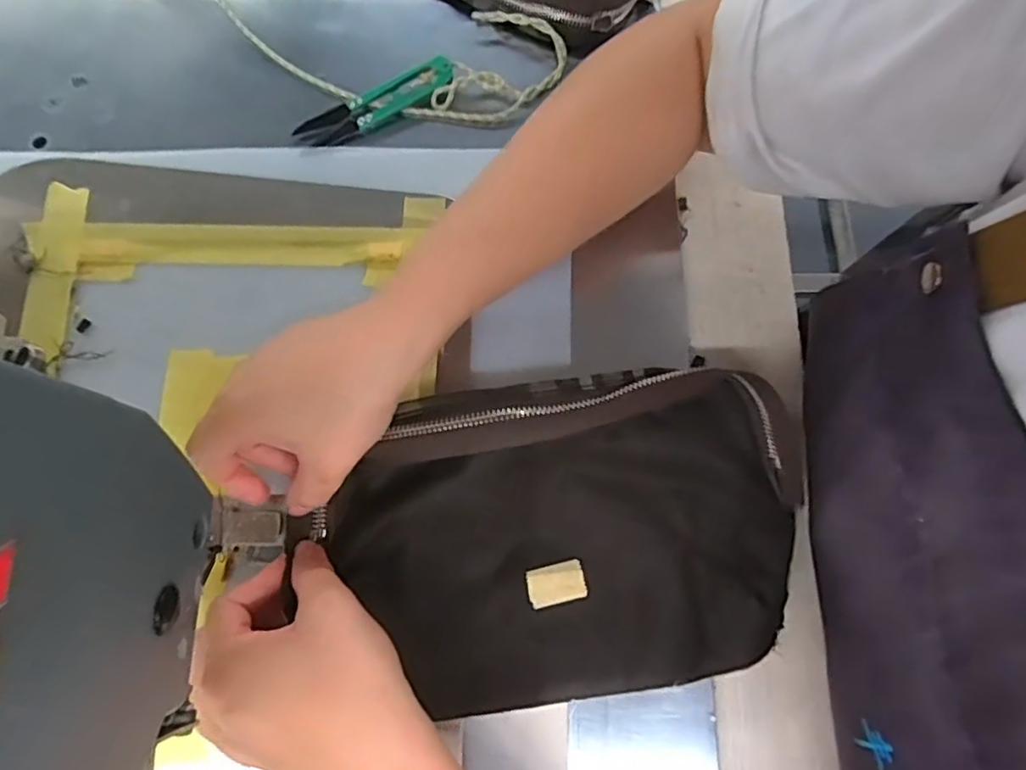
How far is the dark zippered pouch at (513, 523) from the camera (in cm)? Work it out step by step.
Edges: (285, 554), (799, 475)
Physical size ≈ 25.3 cm
Size in pixels = sqrt((799 - 285)^2 + (554 - 475)^2) = 520 px
Focal length ≈ 600 px
Distance from the camera = focal length * physical size / size in pixels = 600 * 25.3 / 520 = 29.2 cm
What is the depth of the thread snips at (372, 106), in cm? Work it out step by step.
Edges: (302, 138), (453, 64)
Physical size ≈ 10.5 cm
Size in pixels = sqrt((453 - 302)^2 + (138 - 64)^2) = 168 px
Distance from the camera = focal length * physical size / size in pixels = 600 * 10.5 / 168 = 37.5 cm
